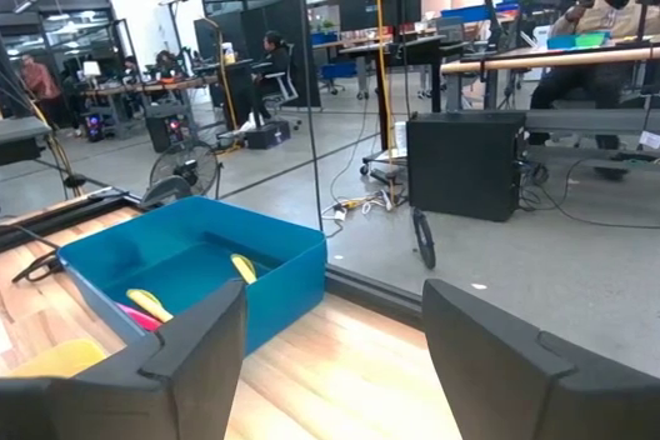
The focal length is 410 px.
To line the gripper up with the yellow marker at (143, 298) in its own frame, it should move 17.4 cm to the left and 16.2 cm down.
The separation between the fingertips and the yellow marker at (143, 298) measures 36.5 cm.
